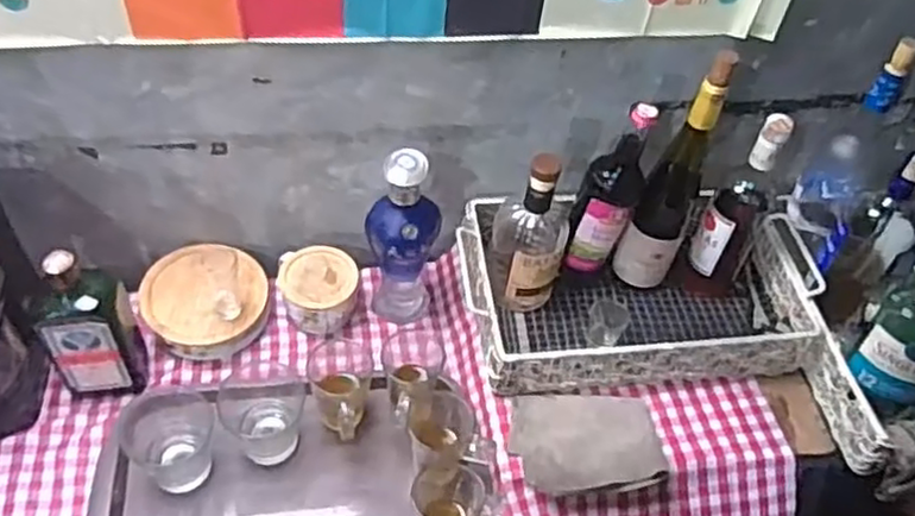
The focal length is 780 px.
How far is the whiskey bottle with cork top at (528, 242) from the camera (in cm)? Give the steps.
Edge pixels: (551, 153), (511, 310)
Actual size ~ 19.9 cm
Size in pixels = sqrt((551 - 511)**2 + (310 - 153)**2) = 162 px
Depth = focal length * actual size / size in pixels = 780 * 19.9 / 162 = 95.8 cm
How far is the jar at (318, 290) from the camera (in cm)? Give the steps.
Edge pixels: (318, 245), (318, 336)
Actual size ~ 11.9 cm
Size in pixels = 336 - 245 = 91 px
Depth = focal length * actual size / size in pixels = 780 * 11.9 / 91 = 102.0 cm
